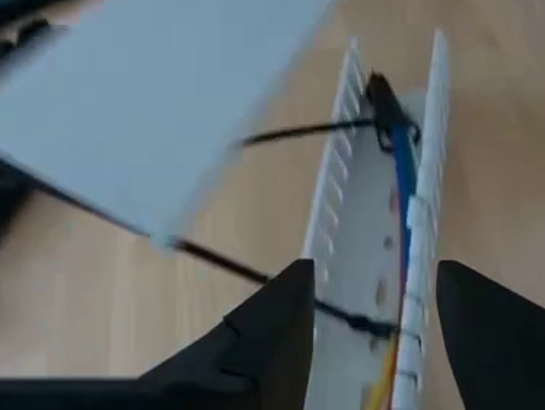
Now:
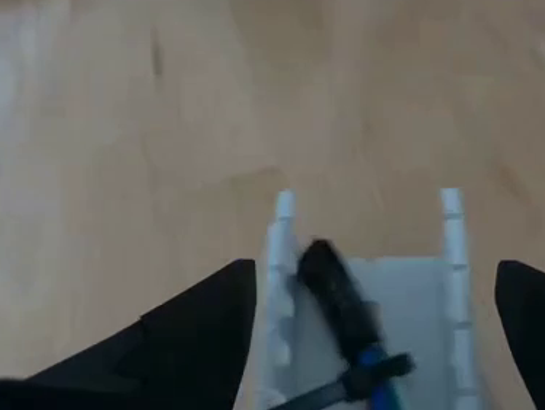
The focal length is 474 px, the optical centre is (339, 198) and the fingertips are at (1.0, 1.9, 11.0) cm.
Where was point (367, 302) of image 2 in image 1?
[399, 103]
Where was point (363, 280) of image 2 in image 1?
[399, 94]
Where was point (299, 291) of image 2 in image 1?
[363, 101]
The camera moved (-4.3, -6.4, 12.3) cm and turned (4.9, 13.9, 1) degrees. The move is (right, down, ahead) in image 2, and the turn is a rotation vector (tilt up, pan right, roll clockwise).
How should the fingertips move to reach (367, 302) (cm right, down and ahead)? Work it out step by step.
Same point in image 1: (399, 103)
Lens distortion: small
With the camera's turn undone = (399, 103) rotated by (-4.9, -13.9, -1) degrees = (282, 145)
Shift in y = 145 - 302 = -157 px
Pixels from centre = 145 - 198 = -53 px
Depth = (focal length · move down - pixels from centre · move ahead) / shift = (474 · (-6.4) - (-53) · 12.3) / (-157) = (-3033.6 - (-651.9)) / (-157) = -2381.7 / (-157) = 15.2 cm
Right of the camera = (x - centre x) · depth / focal length = (367 - 339) · 15.2 / 474 = 0.9 cm
Down from the camera = (y - centre y) · depth / focal length = (302 - 198) · 15.2 / 474 = 3.3 cm
From the fingertips = (right, down, depth) - fingertips = (0.9, 3.3, 15.2) - (1.0, 1.9, 11.0) = (-0.1, 1.4, 4.2) cm
Is that point where the fingertips would close? no
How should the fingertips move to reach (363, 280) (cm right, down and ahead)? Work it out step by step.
Same point in image 1: (399, 94)
Lens distortion: small
With the camera's turn undone = (399, 94) rotated by (-4.9, -13.9, -1) degrees = (282, 136)
Shift in y = 136 - 280 = -144 px
Pixels from centre = 136 - 198 = -62 px
Depth = (focal length · move down - pixels from centre · move ahead) / shift = (474 · (-6.4) - (-62) · 12.3) / (-144) = (-3033.6 - (-762.6)) / (-144) = -2271 / (-144) = 15.8 cm
Right of the camera = (x - centre x) · depth / focal length = (363 - 339) · 15.8 / 474 = 0.8 cm
Down from the camera = (y - centre y) · depth / focal length = (280 - 198) · 15.8 / 474 = 2.7 cm
From the fingertips = (right, down, depth) - fingertips = (0.8, 2.7, 15.8) - (1.0, 1.9, 11.0) = (-0.2, 0.8, 4.8) cm
Is that point where the fingertips would close? no
